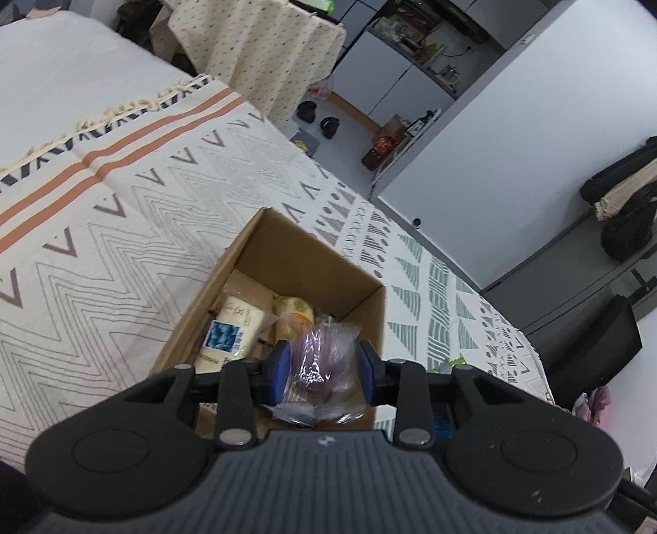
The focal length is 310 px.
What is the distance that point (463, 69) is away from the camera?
2.215 metres

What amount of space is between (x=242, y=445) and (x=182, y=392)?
2.9 centimetres

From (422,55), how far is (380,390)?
121.95 inches

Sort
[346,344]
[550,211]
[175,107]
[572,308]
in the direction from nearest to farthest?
[346,344], [175,107], [572,308], [550,211]

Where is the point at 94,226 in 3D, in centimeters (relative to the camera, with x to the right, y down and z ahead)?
(-25.8, -5.3, 26.7)

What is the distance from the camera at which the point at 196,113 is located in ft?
1.594

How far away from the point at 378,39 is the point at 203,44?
6.836 ft

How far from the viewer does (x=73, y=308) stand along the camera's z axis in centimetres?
20.7

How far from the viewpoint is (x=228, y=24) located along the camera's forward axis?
0.489m

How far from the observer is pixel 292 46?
0.587 m

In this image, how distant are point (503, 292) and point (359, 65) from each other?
2087 millimetres

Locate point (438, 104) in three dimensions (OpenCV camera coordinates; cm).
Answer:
(95.8, -142.5, 217.1)

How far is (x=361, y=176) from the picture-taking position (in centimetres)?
180.6

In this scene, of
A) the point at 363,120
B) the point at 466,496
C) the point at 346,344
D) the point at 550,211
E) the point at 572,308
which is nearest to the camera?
the point at 466,496

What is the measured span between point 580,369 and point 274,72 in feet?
3.966

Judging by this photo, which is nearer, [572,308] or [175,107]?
[175,107]

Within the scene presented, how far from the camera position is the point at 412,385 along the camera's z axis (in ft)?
0.276

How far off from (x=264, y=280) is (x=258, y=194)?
17.7 cm

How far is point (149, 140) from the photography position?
38.3 centimetres

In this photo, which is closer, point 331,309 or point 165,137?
point 331,309

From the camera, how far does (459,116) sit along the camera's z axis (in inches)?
47.61

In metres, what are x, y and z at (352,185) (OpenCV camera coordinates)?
(0.154, -0.501, 1.682)
